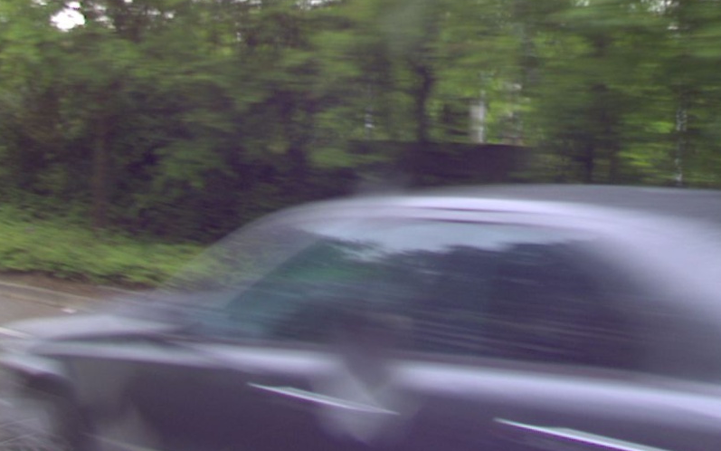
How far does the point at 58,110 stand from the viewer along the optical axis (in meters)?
12.9

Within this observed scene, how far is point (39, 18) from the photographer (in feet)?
32.3

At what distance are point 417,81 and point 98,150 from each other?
5.89 metres

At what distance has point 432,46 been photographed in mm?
9196

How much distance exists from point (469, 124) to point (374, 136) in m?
1.88

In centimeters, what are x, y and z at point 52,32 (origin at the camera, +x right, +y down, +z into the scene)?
(-338, -207, 968)

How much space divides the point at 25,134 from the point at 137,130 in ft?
6.94

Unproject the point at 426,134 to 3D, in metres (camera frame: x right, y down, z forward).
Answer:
(0.79, -1.08, 10.87)

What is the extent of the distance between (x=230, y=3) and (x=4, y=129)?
15.1 feet

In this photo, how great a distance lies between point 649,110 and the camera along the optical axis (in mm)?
8444

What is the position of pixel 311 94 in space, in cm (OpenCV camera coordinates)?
(-63, -163, 1141)

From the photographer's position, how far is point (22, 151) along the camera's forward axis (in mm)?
15003

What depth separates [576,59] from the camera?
7.90 metres

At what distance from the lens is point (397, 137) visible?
11115 millimetres

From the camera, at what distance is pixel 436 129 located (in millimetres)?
11321

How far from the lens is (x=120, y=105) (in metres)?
11.2
